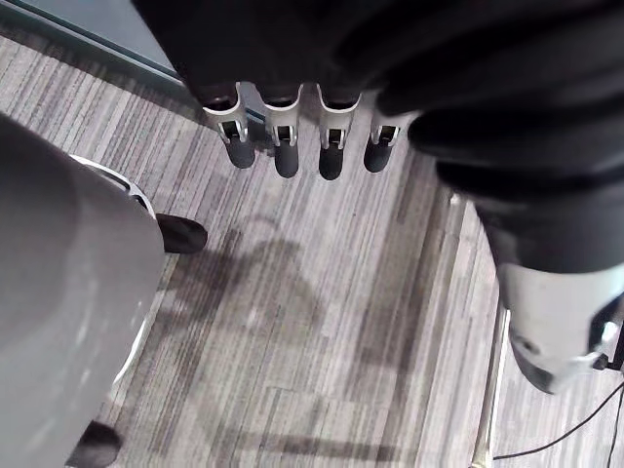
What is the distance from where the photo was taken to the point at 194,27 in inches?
2.59

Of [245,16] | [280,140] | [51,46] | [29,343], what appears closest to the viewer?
[245,16]

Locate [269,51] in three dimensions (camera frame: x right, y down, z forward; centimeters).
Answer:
(-1.2, -4.5, 7.0)

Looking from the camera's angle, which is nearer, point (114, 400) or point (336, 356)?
point (114, 400)

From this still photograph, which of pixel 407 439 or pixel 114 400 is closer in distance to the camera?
pixel 114 400

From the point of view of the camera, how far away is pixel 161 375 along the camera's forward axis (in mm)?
517

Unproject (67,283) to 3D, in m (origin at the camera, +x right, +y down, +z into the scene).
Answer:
(-0.106, 0.017, 0.124)

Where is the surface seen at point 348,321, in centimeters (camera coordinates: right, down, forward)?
(6.0, 16.9, 63.7)

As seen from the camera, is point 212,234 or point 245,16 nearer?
point 245,16

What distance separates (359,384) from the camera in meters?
0.635

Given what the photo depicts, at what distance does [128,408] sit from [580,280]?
635mm

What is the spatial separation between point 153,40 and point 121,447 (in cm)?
63.9

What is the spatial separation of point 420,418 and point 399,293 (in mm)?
287

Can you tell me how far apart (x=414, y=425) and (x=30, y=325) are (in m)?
0.751

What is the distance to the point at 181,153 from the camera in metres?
0.545

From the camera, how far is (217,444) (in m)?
0.540

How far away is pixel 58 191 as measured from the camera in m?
0.121

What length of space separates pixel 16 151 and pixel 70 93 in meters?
0.535

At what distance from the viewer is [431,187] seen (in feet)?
2.399

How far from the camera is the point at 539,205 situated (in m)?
0.068

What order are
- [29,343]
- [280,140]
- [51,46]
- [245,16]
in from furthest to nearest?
[51,46] > [280,140] > [29,343] > [245,16]

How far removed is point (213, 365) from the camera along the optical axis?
1.787ft

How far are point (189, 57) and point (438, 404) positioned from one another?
2.666ft
